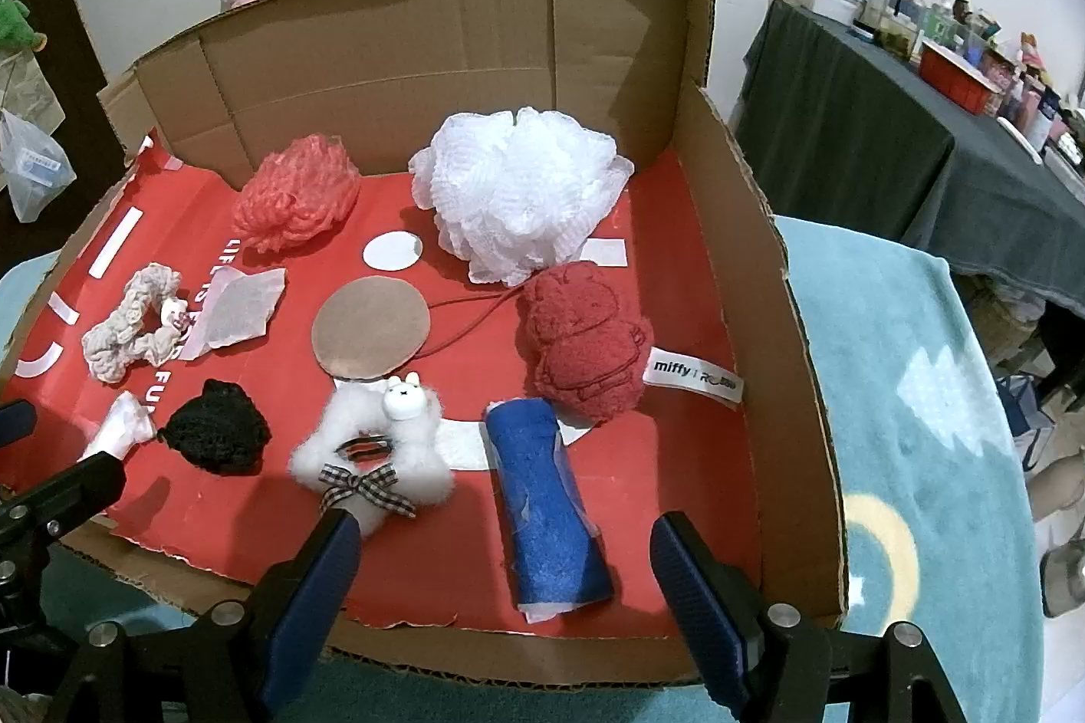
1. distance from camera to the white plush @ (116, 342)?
Depth: 7.4 in.
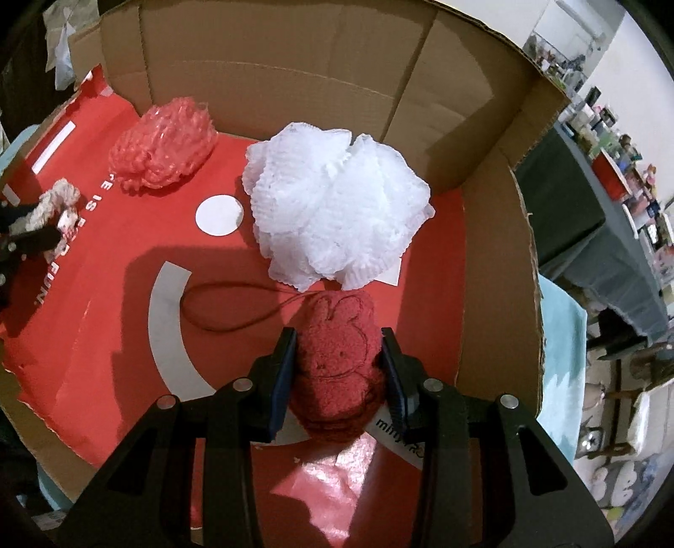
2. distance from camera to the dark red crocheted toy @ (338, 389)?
Depth: 3.5 in.
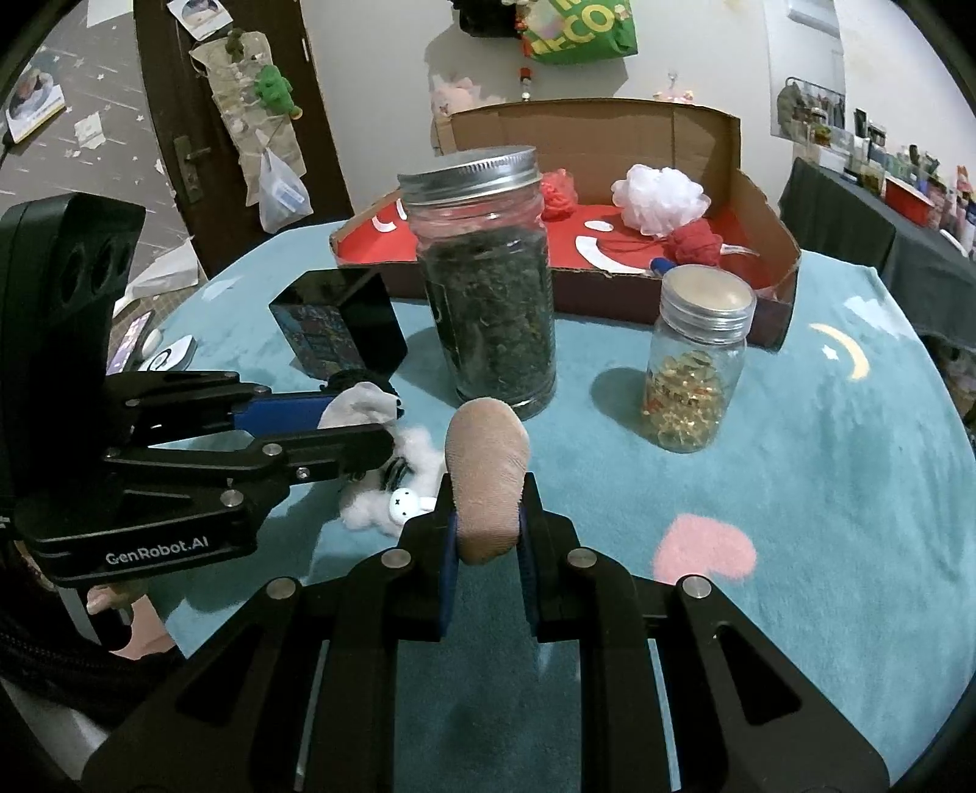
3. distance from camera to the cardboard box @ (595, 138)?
Depth: 14.1 in.
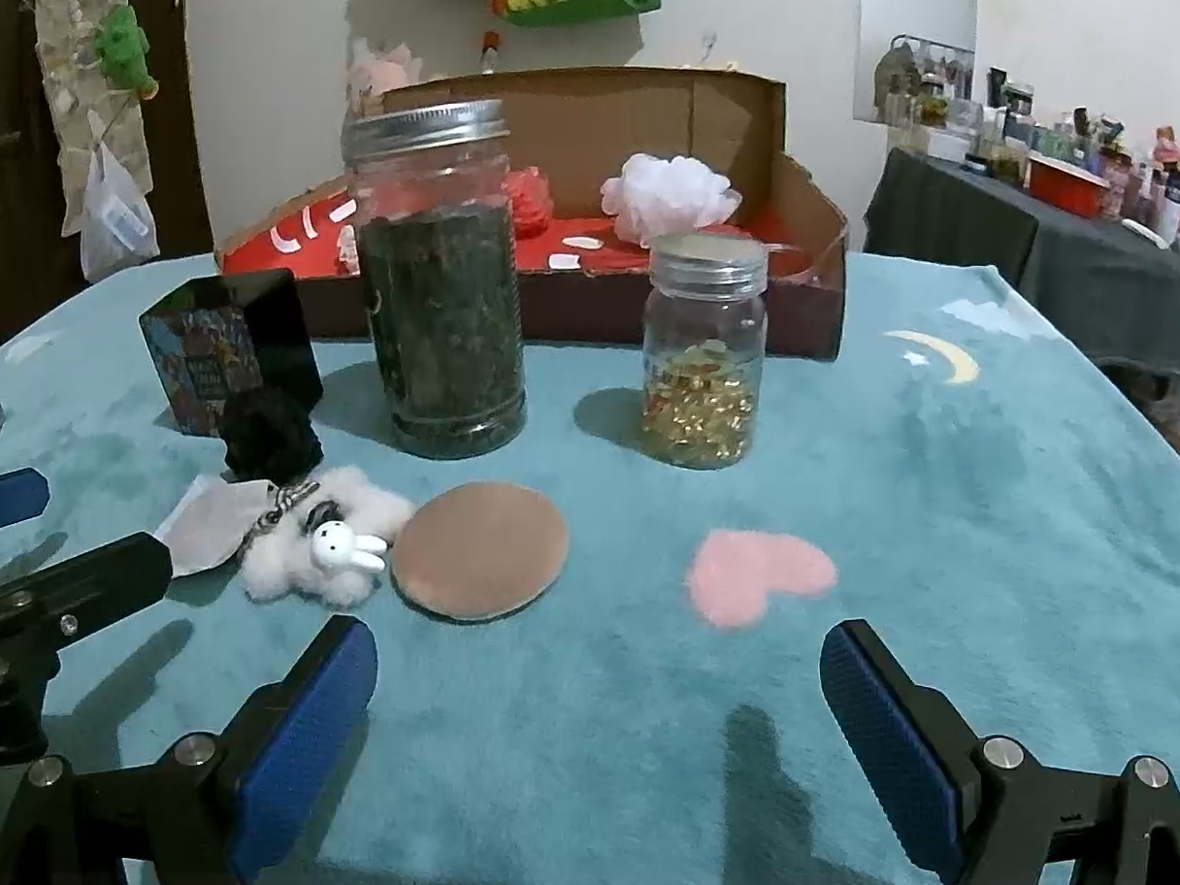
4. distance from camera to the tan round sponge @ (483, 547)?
Depth: 6.8 in.
